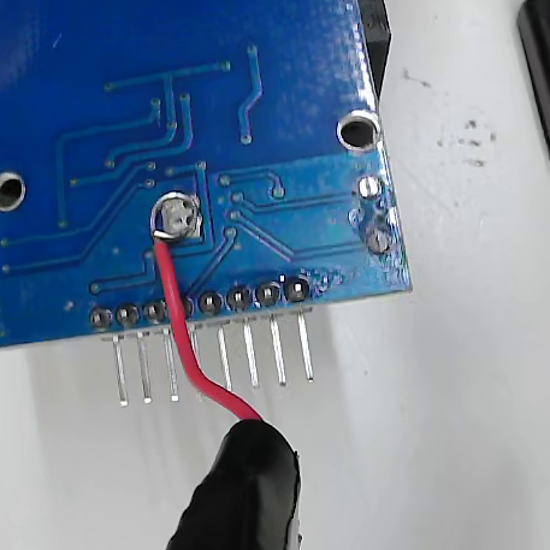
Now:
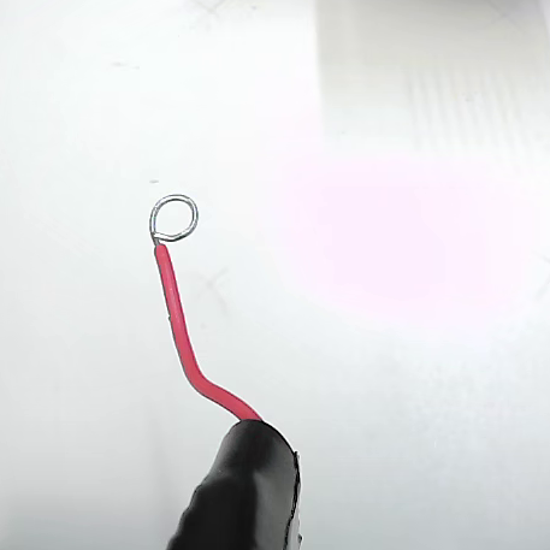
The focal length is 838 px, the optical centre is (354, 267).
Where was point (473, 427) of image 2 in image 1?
out of view
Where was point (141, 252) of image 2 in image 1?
out of view
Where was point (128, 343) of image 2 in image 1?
out of view
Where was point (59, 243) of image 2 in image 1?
out of view
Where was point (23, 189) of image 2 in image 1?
out of view
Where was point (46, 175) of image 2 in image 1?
out of view
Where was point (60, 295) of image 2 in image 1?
out of view
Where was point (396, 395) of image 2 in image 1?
out of view
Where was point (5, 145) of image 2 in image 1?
out of view
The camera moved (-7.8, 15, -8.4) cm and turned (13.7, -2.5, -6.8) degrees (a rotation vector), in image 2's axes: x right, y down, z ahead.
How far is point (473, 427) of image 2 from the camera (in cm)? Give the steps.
In image 1: out of view, so can't triangulate
Estimated depth ≈ 23.9 cm
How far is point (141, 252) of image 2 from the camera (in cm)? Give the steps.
In image 1: out of view, so can't triangulate
Estimated depth ≈ 25.9 cm
